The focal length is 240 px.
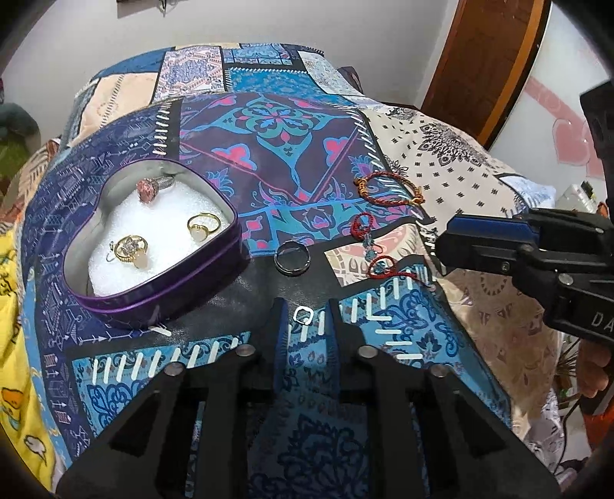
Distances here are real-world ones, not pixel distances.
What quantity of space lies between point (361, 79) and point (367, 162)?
170.9cm

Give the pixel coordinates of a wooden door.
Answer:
(487, 65)

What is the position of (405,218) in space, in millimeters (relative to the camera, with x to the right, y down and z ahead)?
(77, -22, 175)

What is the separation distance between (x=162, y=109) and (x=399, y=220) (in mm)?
253

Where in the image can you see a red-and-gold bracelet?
[392, 190]

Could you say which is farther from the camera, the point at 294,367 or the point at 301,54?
the point at 301,54

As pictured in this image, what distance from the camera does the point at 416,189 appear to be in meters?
0.20

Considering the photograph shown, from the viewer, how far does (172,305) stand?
96mm

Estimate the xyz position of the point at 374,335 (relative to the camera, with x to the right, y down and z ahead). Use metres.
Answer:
(0.035, 0.046, 0.115)

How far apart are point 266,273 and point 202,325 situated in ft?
0.15

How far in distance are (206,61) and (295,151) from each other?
52.7cm

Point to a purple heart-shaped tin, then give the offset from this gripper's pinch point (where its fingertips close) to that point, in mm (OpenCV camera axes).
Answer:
(161, 292), offset (-62, -16, -45)

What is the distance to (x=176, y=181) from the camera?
0.13 meters

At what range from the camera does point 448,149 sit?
0.21 m

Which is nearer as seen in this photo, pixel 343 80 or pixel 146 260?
pixel 146 260

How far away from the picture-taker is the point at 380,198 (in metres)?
0.19

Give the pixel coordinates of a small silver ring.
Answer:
(303, 317)

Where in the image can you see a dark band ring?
(292,256)

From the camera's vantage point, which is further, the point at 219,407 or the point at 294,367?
the point at 294,367

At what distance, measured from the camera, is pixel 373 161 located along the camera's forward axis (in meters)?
0.22

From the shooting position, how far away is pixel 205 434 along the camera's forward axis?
0.04 meters

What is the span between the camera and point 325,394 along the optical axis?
94mm
